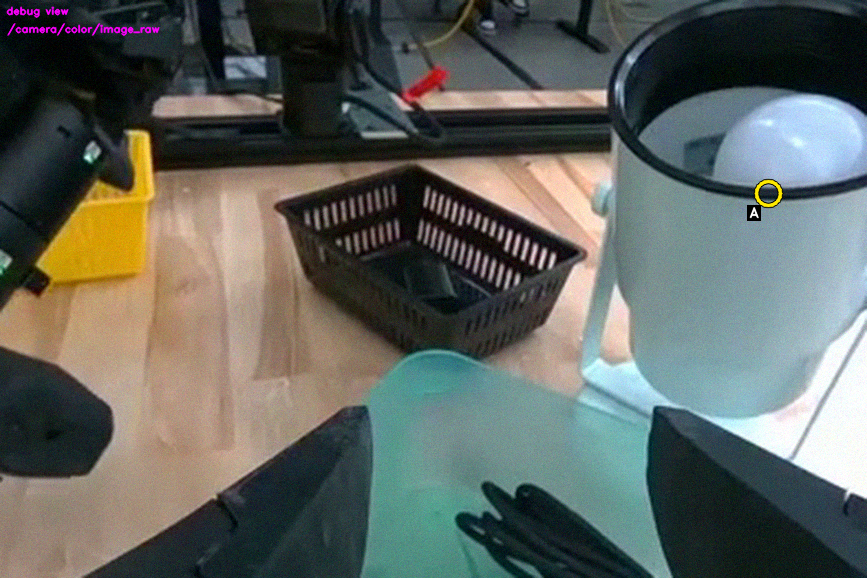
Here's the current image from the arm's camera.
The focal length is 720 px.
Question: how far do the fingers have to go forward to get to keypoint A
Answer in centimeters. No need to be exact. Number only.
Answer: 12

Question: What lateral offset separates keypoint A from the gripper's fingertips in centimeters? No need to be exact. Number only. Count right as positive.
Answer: +8

